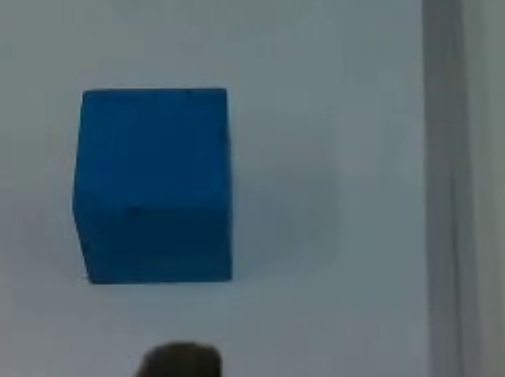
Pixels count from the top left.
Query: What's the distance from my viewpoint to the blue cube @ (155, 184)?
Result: 39.4 centimeters
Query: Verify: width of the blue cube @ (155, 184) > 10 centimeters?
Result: no
